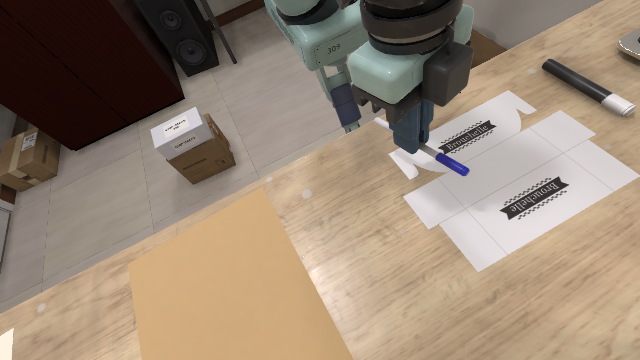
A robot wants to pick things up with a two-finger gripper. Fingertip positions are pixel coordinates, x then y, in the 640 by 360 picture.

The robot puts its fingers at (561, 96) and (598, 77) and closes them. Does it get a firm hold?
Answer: Yes

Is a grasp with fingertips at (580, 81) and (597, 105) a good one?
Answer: No

